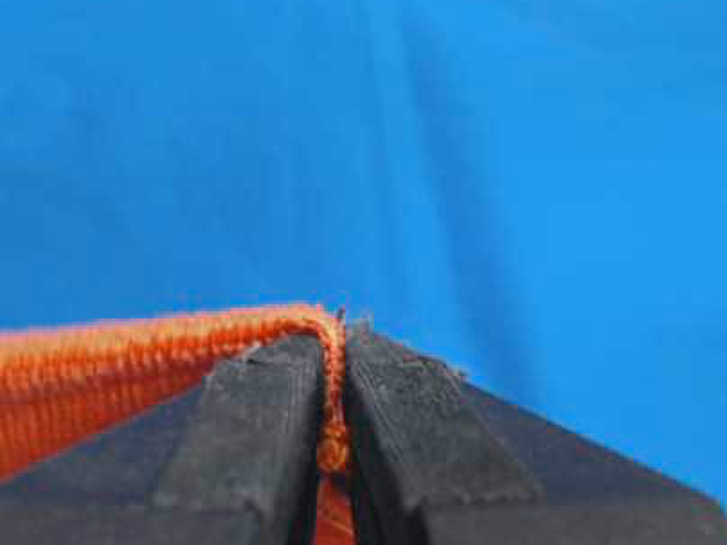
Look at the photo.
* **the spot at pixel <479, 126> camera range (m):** 0.37
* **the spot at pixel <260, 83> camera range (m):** 0.38
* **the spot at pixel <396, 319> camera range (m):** 0.34
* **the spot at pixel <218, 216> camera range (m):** 0.35
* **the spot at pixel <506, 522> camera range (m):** 0.08
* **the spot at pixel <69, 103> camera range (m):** 0.38
